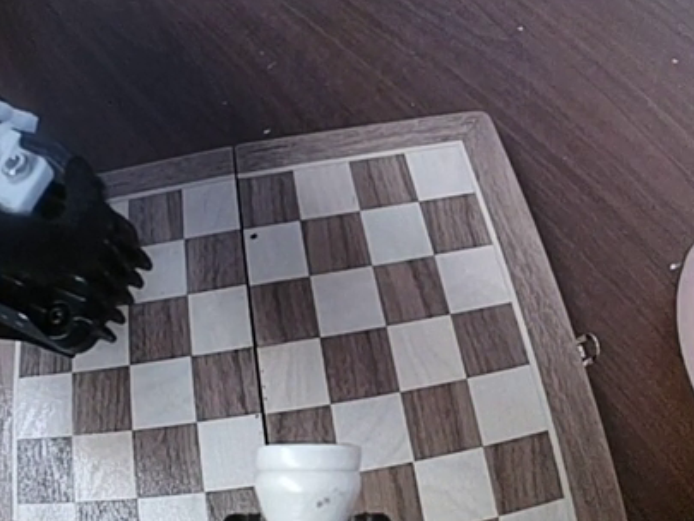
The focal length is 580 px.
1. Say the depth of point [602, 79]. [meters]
0.361 m.
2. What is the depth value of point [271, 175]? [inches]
11.6 in.
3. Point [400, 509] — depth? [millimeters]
219 mm.
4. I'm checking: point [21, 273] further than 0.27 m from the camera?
No.
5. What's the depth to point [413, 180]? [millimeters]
292 mm.
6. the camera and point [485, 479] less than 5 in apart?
No.
